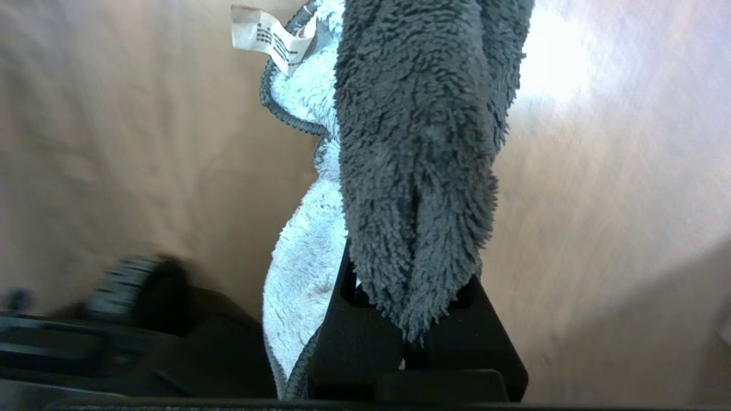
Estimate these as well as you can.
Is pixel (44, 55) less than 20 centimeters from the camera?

No

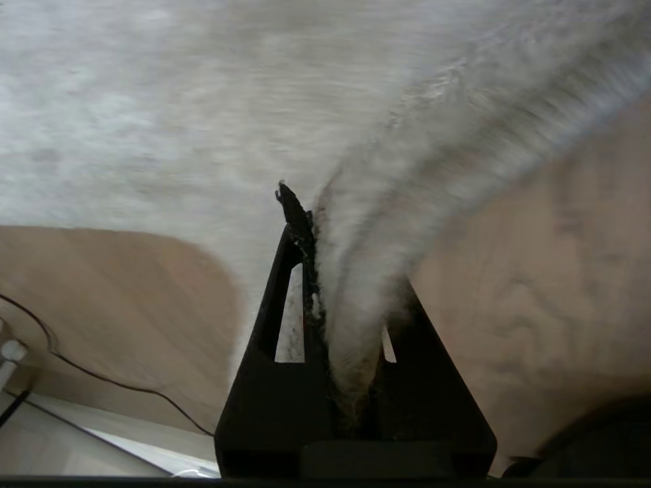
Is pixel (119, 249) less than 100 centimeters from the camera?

Yes

